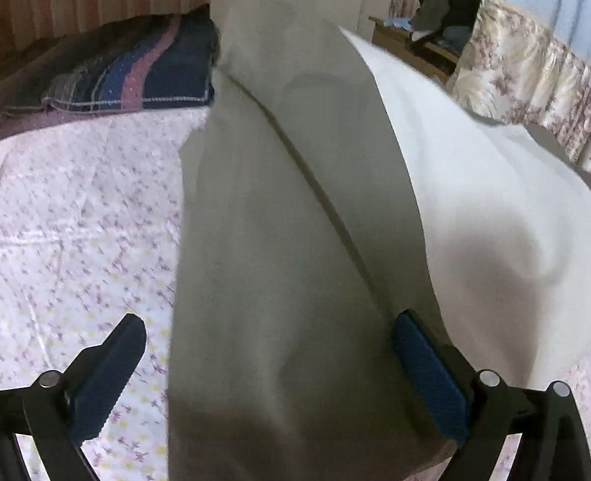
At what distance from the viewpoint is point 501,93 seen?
0.40 meters

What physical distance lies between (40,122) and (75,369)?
1.24m

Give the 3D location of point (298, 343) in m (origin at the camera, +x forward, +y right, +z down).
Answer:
(0.117, 0.002, 0.041)

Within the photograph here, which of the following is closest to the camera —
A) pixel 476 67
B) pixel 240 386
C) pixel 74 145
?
pixel 240 386

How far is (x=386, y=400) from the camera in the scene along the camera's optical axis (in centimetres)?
10.4

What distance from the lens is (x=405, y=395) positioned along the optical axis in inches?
4.10

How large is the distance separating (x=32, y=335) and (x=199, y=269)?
11.6 cm

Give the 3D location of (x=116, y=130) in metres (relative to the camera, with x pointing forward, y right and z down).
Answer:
(0.264, -0.186, -0.116)

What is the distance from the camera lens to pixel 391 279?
13.6cm

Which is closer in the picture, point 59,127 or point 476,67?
point 59,127

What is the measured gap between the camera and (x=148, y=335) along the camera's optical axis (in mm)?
140

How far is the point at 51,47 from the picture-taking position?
1.32 metres

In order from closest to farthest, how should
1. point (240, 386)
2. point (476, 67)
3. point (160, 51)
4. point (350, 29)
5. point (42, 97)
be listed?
1. point (240, 386)
2. point (476, 67)
3. point (42, 97)
4. point (160, 51)
5. point (350, 29)

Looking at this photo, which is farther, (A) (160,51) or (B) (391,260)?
(A) (160,51)

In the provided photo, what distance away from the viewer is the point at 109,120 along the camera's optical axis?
278mm

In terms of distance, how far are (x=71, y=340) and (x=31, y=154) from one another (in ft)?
0.80

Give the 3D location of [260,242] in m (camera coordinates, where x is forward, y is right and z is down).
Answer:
(0.145, -0.017, 0.001)

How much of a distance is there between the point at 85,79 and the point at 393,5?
7.228ft

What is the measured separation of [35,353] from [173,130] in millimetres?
238

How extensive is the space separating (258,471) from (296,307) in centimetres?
7.0

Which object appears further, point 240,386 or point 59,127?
point 59,127

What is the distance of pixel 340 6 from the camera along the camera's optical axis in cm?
181.8

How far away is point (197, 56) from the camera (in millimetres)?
1028
